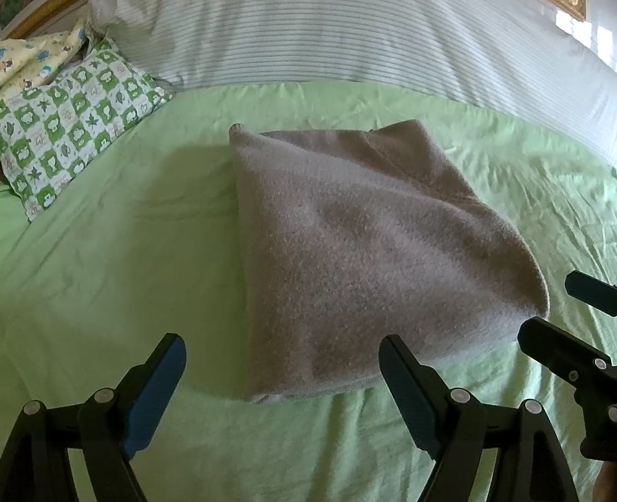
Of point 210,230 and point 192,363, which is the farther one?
point 210,230

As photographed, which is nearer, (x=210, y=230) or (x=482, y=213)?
(x=482, y=213)

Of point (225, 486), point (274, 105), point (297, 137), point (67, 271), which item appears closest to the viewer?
point (225, 486)

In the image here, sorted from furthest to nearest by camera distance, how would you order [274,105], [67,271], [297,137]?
[274,105] > [297,137] > [67,271]

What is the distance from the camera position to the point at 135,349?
207 mm

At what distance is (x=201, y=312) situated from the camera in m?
0.237

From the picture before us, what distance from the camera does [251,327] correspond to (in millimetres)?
193

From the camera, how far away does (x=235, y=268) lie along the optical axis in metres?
0.269

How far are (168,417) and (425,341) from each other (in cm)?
19.7

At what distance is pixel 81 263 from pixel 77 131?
0.313 meters

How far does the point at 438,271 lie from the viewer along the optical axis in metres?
0.201

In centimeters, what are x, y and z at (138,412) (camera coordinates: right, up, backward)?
(-4.9, -4.8, -6.3)

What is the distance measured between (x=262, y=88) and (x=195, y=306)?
469 millimetres

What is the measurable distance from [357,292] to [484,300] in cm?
10.8

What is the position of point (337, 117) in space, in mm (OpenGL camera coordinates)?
(56, 241, -473)

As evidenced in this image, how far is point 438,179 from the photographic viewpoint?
10.64 inches

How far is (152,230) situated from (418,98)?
0.527 metres

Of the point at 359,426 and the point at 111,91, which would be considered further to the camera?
the point at 111,91

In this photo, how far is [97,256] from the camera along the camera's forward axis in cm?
27.5

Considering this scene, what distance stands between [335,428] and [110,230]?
34.1 centimetres

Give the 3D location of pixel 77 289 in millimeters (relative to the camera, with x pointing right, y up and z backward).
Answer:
(-262, -43, -243)

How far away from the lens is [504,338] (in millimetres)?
183

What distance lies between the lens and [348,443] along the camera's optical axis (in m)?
0.168
